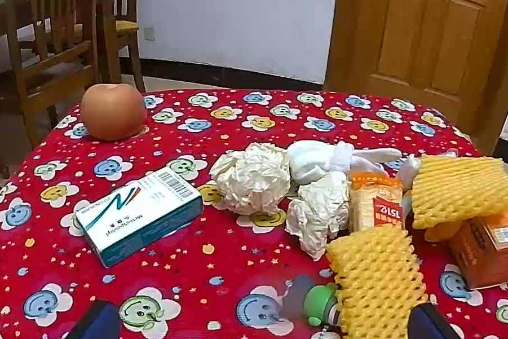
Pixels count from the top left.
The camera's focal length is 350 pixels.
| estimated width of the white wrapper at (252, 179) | 54 mm |
